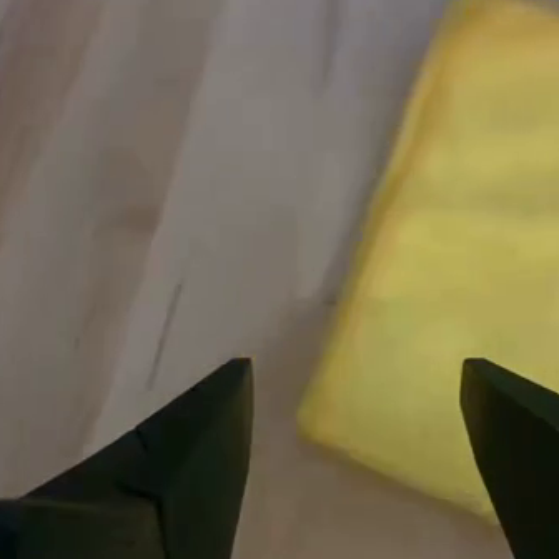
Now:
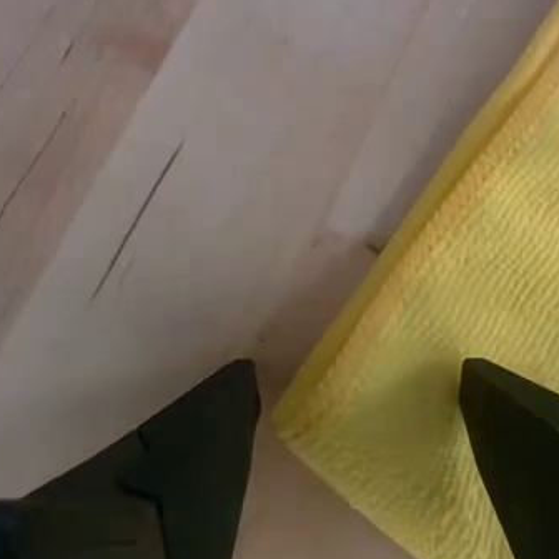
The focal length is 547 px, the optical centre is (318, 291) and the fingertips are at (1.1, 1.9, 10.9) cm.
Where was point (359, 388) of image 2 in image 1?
[352, 389]
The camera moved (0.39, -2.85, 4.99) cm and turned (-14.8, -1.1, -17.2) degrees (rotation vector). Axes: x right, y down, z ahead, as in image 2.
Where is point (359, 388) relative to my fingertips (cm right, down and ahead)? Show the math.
Same point in image 1: (352, 389)
Lens distortion: small
Without the rotation = (352, 389) rotated by (14.8, 1.1, 17.2) degrees = (353, 256)
Disparity in y = 256 - 388 = -132 px
Pixels from centre = 256 - 291 = -35 px
Depth = (focal length × move down - pixels from centre × move ahead) / disparity = (547 × (-2.85) - (-35) × 4.99) / (-132) = (-1558.95 - (-174.65)) / (-132) = -1384.3 / (-132) = 10.5 cm
Right of the camera = (x - centre x) × depth / focal length = (359 - 318) × 10.5 / 547 = 0.8 cm
Down from the camera = (y - centre y) × depth / focal length = (388 - 291) × 10.5 / 547 = 1.9 cm
From the fingertips = (right, down, depth) - fingertips = (0.8, 1.9, 10.5) - (1.1, 1.9, 10.9) = (-0.3, 0.0, -0.4) cm
Between the fingers? yes
